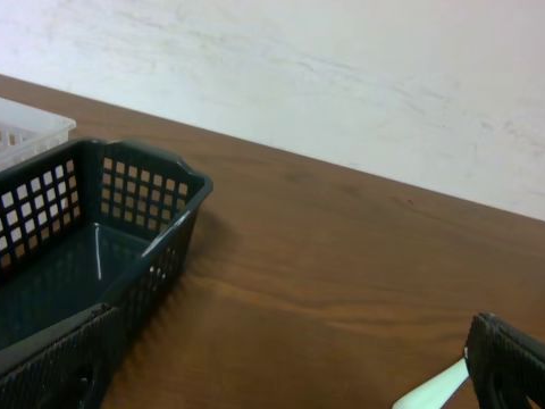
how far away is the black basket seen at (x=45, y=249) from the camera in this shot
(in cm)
31.5 cm
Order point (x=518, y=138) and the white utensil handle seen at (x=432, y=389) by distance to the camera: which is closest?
the white utensil handle seen at (x=432, y=389)
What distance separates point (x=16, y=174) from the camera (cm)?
26.6 cm
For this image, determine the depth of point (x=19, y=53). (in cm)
58.9 cm
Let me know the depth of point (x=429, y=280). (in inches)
16.1 in
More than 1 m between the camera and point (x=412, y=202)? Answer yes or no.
no
